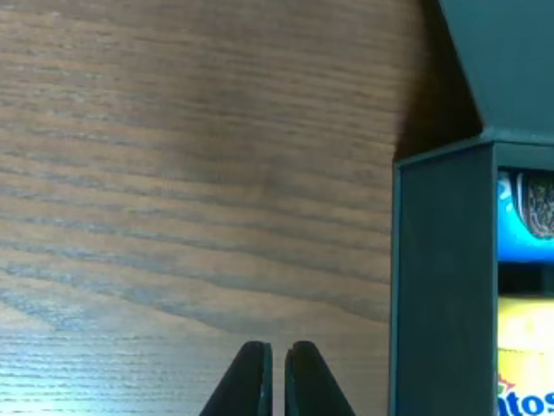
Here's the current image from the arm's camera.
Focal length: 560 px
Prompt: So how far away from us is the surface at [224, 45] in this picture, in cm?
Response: About 26.7 cm

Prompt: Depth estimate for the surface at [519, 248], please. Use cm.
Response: About 25.1 cm

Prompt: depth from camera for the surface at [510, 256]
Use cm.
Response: About 25.3 cm

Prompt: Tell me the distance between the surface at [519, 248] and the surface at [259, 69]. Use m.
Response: About 0.147 m

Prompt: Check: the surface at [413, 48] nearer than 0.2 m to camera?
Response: Nope

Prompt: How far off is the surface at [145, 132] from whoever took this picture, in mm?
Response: About 257 mm

